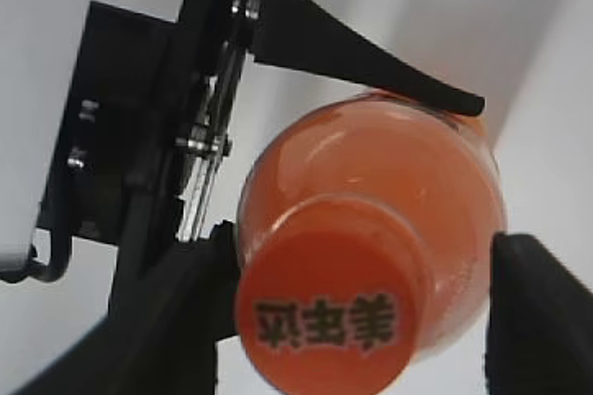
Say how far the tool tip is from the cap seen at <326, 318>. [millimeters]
6 millimeters.
